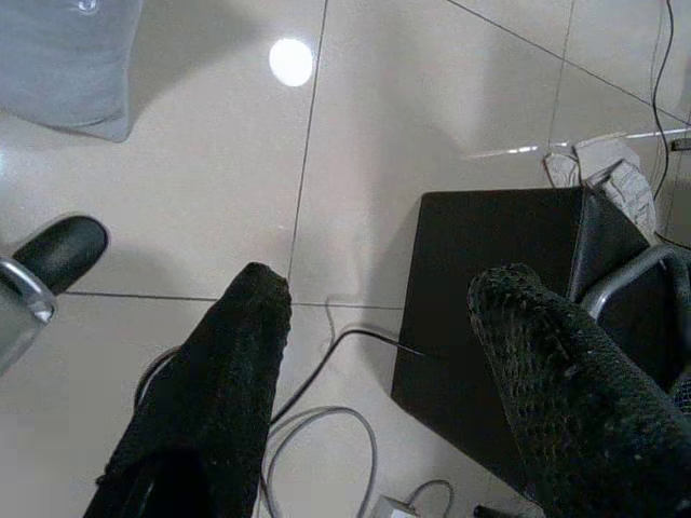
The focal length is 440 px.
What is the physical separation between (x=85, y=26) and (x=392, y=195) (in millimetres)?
538

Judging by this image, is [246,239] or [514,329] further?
[246,239]

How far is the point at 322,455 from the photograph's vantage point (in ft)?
2.56

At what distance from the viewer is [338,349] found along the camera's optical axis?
2.545 feet

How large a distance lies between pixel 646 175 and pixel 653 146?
0.08 meters

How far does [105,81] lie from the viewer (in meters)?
0.45

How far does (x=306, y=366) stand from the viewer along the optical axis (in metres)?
0.75

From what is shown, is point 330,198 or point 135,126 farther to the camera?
point 330,198

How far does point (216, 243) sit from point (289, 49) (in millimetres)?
327

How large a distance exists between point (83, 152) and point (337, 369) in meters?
0.52

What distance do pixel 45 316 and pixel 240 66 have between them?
0.48 m

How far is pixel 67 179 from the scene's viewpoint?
0.57 m

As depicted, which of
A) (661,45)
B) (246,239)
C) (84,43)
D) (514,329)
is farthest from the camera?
(661,45)

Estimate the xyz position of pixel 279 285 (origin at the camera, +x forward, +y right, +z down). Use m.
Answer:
(0.097, -0.014, 0.007)

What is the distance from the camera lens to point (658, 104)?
3.653 ft

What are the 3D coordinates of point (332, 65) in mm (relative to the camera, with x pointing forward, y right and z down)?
(717, -20, -316)

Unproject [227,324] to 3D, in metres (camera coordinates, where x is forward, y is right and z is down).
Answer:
(0.073, -0.020, 0.012)

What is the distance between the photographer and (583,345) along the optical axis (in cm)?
6.8

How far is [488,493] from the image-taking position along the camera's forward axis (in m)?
1.01

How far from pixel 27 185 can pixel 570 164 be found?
104.6 centimetres

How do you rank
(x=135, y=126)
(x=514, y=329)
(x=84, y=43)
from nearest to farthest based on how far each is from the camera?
(x=514, y=329) < (x=84, y=43) < (x=135, y=126)

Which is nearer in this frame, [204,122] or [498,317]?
[498,317]

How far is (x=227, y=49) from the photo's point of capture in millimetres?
635
